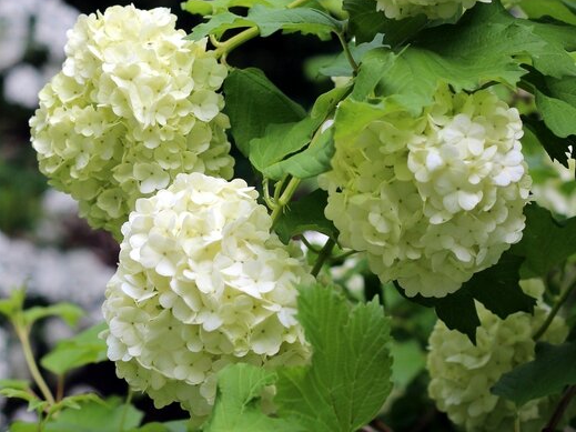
The picture puts the surface at (x=133, y=267) at a depth of 462mm.
From the lens, the lobed leaf at (x=256, y=106) is about 516mm away.
Taking depth into account, the surface at (x=418, y=132) and the green leaf at (x=293, y=21) are 69mm apart.
